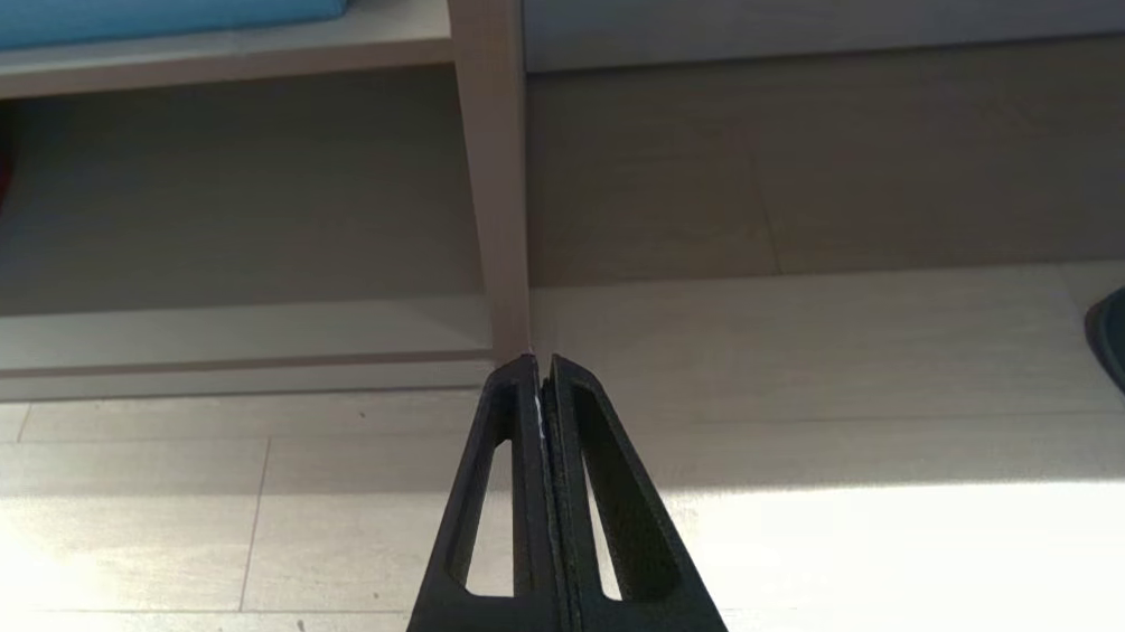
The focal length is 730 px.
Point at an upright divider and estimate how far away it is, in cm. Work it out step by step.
Position in the image: (497, 225)
Endpoints: (469, 180), (526, 178)
Apparent span = √((526 − 469)² + (180 − 178)²) = 57 px
Real span ≈ 4.3 cm
Distance = focal length × real span / apparent span = 730 × 4.3 / 57 = 55.1 cm
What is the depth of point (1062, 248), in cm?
83.1
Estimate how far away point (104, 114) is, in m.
0.985
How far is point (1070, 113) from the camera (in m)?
0.921
